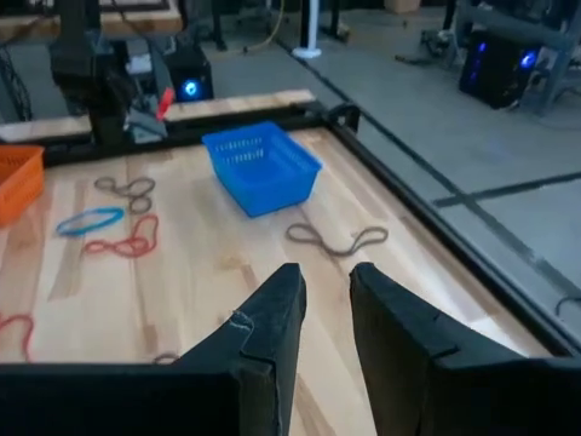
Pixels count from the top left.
> nearer the camera? the surface at 311,76 or the surface at 412,279
The surface at 412,279.
> how far away is the surface at 418,97 from the camera in this shot
Give it in metres.
3.15 meters.
> Which is closer to where the photo was taken from, the surface at 41,184 or the surface at 550,61?
The surface at 41,184.
> Report the depth value at the surface at 101,223. Give it in metres.
0.50 meters.
> Guess how far the surface at 199,64 is from the lens. Give it in metres.
2.20 meters.
